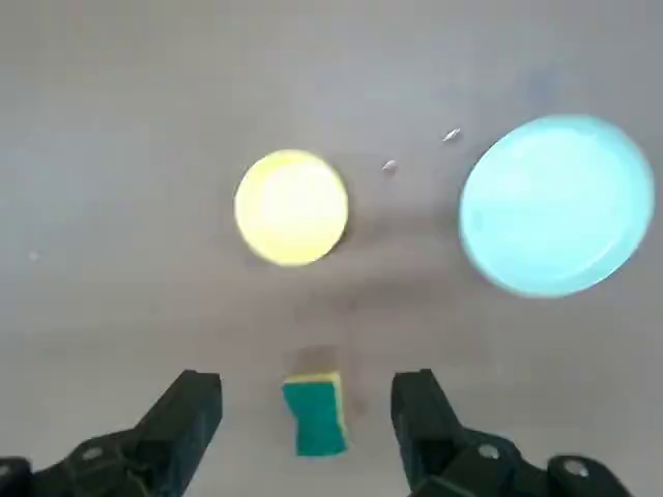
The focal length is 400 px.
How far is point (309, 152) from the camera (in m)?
0.451
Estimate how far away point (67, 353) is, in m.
0.562
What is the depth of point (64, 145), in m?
0.491
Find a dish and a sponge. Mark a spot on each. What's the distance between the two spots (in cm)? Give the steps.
Dish: pixel (291, 206), depth ≈ 45.9 cm
Sponge: pixel (316, 414), depth ≈ 49.3 cm
Difference in the image plane ≈ 25.4 cm
Depth difference = 49.3 - 45.9 = 3.4 cm
Distance = √(difference in the image plane² + depth difference²) = √(25.4² + 3.4²) = 25.6 cm
